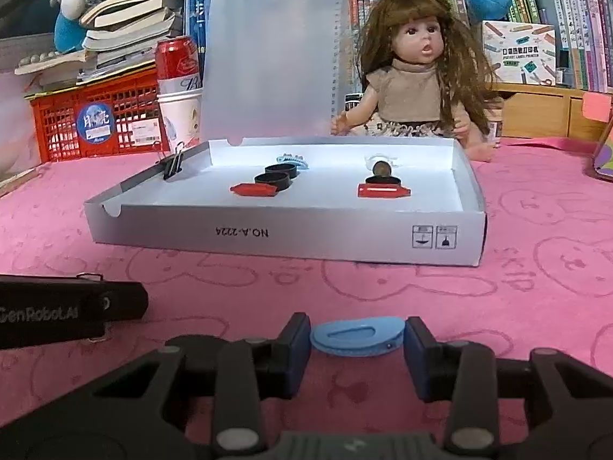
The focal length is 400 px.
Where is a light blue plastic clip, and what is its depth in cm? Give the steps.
Pixel: (358, 337)
Endpoints: (356, 319), (360, 357)
Size in the image = √((360 − 356)² + (357 − 319)²) = 38 px
Real size ≈ 1.6 cm
Distance from the camera = focal length × real size ÷ size in the image = 400 × 1.6 ÷ 38 = 16.8 cm
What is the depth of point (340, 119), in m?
0.511
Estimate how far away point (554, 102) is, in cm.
54.7
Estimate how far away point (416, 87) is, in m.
0.507
